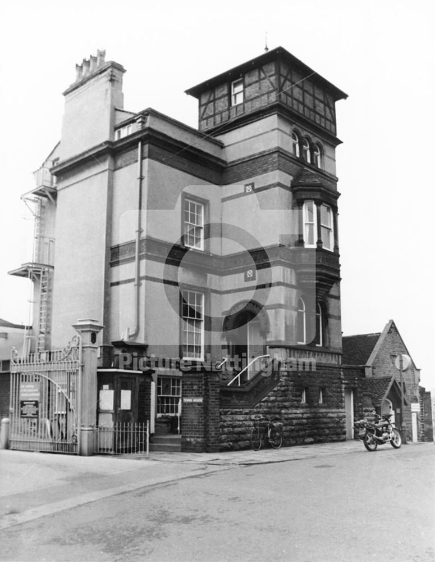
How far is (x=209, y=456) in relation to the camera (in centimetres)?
1589

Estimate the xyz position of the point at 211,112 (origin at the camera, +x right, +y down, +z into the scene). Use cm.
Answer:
(-26, -705, 2602)

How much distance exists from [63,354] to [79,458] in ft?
9.87

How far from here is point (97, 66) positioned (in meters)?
24.2

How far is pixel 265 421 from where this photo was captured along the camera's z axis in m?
18.8

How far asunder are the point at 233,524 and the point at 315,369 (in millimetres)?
14870

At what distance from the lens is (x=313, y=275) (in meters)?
22.9

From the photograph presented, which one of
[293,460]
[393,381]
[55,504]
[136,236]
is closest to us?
[55,504]

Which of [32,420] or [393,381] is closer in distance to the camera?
[32,420]

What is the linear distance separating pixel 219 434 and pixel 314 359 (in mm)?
6632

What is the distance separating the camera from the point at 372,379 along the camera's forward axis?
3038 cm

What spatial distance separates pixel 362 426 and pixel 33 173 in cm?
1811

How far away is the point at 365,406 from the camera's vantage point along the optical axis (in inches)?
991

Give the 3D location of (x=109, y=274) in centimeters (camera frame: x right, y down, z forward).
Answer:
(-384, -23, 2195)

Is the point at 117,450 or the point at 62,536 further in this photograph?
the point at 117,450

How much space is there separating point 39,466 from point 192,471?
3441mm

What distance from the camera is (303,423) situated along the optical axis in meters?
21.2

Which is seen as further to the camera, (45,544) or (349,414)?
(349,414)

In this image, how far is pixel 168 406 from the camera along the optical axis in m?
20.7

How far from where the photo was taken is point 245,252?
2334cm

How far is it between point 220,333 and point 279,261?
358 centimetres

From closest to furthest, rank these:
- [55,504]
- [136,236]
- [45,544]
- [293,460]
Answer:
[45,544] → [55,504] → [293,460] → [136,236]

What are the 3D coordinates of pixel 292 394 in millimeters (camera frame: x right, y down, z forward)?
(2551, 3836, 21031)
